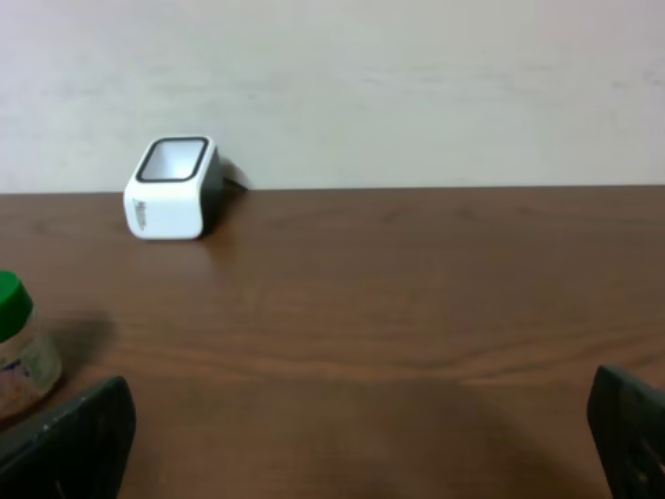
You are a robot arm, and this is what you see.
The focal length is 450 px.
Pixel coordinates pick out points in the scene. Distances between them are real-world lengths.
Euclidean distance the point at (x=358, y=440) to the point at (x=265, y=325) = 5 inches
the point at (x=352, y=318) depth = 15 inches
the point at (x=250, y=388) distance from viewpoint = 13 inches
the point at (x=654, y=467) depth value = 3 inches
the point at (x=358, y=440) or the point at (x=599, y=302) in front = The point at (x=358, y=440)
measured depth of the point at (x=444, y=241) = 19 inches
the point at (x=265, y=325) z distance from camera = 15 inches
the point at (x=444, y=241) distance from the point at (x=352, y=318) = 6 inches
